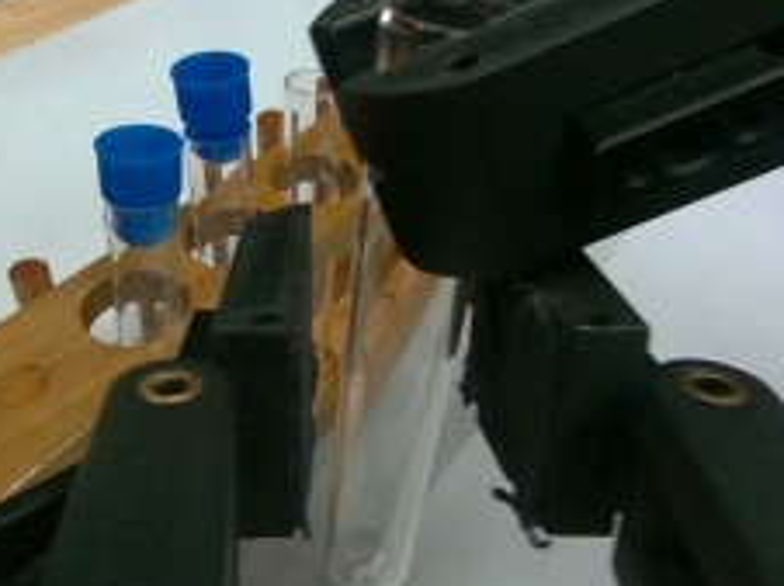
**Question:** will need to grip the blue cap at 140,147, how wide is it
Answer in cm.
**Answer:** 1.4 cm.

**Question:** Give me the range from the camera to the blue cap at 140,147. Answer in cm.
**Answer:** 14.1 cm.

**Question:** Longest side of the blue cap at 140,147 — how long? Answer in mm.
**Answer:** 23 mm.

